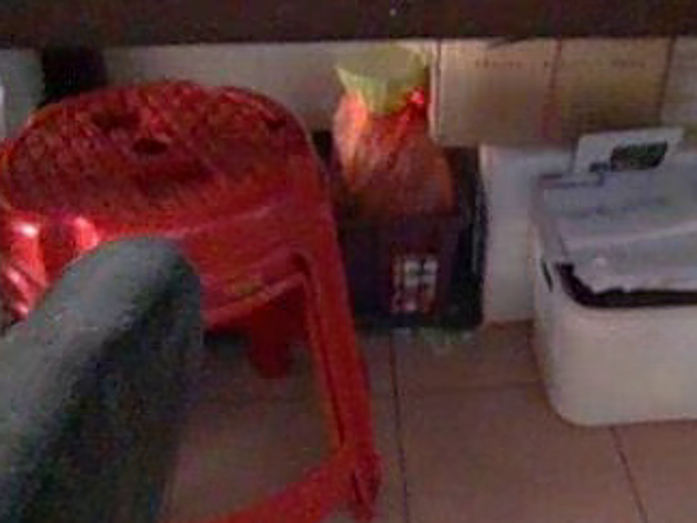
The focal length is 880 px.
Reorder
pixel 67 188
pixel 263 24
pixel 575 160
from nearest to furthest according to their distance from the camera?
pixel 263 24
pixel 67 188
pixel 575 160

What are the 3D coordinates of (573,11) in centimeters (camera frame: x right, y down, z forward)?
(13.8, -15.4, 52.5)

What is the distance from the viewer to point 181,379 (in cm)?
9.7

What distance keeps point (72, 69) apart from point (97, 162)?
19.85 inches

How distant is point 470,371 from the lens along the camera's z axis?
1112 mm

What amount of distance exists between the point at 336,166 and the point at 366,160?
0.151 ft

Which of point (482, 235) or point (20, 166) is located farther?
point (482, 235)

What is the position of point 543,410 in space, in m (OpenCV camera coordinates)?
(0.237, 0.180, 1.054)

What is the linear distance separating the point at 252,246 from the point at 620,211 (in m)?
0.468

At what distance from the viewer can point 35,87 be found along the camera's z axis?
1.098 metres

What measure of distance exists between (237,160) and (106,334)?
0.666m

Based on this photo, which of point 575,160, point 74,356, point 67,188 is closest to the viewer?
point 74,356

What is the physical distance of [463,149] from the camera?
43.31 inches

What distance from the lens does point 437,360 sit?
1.129 meters

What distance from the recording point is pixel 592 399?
99.8 centimetres

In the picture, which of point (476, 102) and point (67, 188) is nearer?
point (67, 188)

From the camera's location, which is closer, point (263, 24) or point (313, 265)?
point (263, 24)

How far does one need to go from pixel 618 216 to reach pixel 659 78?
0.628ft

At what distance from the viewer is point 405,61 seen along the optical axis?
3.433ft

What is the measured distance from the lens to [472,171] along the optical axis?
1118mm

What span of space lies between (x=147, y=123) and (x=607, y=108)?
0.546 meters

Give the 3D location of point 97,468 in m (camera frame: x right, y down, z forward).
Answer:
(-0.020, 0.017, 0.074)

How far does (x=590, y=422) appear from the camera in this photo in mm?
1029
